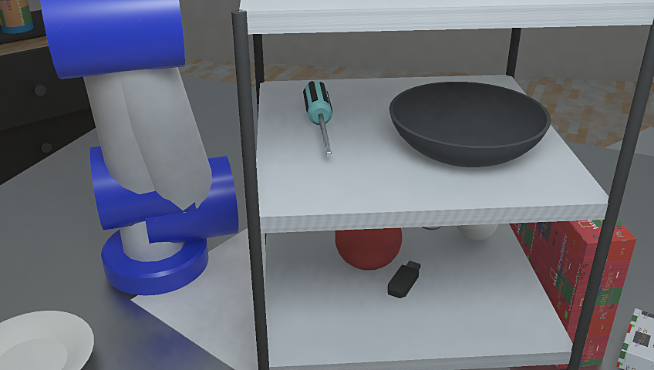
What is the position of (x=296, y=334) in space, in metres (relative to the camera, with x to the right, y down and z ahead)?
(-0.026, 0.128, 0.581)

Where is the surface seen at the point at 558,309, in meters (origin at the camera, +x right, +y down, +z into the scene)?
(0.254, 0.136, 0.744)

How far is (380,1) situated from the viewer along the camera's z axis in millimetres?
417

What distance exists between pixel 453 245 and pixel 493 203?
20.9 centimetres

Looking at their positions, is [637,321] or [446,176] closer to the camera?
[446,176]

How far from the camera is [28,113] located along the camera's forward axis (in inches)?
58.25

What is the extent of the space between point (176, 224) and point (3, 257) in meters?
0.284

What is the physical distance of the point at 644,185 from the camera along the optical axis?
1.106m

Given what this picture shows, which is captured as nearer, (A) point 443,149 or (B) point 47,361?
(A) point 443,149

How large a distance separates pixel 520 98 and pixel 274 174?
219mm

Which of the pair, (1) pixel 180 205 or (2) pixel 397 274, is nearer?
(2) pixel 397 274

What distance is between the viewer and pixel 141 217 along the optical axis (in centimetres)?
82.9

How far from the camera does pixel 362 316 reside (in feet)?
1.967

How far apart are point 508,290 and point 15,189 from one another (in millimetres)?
827

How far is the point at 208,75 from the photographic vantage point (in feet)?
11.712

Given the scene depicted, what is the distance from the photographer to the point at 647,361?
0.738m

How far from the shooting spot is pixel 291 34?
362.6 centimetres
